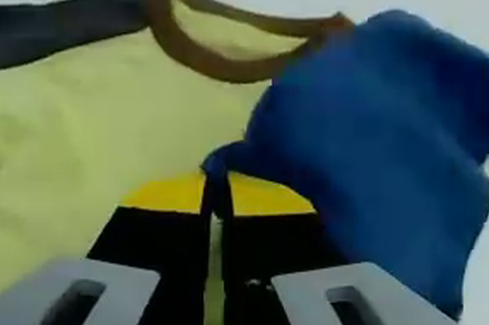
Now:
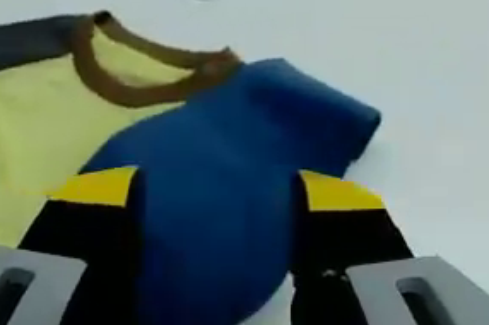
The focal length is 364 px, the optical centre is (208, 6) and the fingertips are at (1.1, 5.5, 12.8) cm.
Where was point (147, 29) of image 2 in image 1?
out of view
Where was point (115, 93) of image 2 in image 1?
[215, 67]
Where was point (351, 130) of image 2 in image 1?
out of view
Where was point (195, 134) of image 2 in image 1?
[348, 92]
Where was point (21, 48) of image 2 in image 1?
[82, 26]
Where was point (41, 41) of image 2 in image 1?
[106, 17]
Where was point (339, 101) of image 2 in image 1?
[482, 59]
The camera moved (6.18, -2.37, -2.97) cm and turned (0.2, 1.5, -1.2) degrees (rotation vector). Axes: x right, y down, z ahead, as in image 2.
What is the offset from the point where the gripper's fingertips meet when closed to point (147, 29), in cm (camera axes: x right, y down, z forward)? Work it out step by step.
Same point in image 1: out of view, so can't triangulate
Depth by eye ~ 29.6 cm
Right of the camera = (x - centre x) * depth / focal length = (147 - 208) * 29.6 / 364 = -5.0 cm
Down from the camera = (y - centre y) * depth / focal length = (29 - 6) * 29.6 / 364 = 1.9 cm
Offset = (right, down, depth) - fingertips = (-5.0, 1.9, 29.6) - (1.1, 5.5, 12.8) = (-6.1, -3.6, 16.8) cm
Would the fingertips close on that exact spot? no
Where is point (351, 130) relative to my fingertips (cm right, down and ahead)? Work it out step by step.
Same point in image 1: out of view, so can't triangulate
Depth by eye ~ 17.1 cm
Right of the camera ~ 7.4 cm
Down from the camera ~ 6.5 cm
Offset = (right, down, depth) - fingertips = (7.4, 6.5, 17.1) - (1.1, 5.5, 12.8) = (6.3, 1.0, 4.3) cm
Would the fingertips close on that exact spot? no
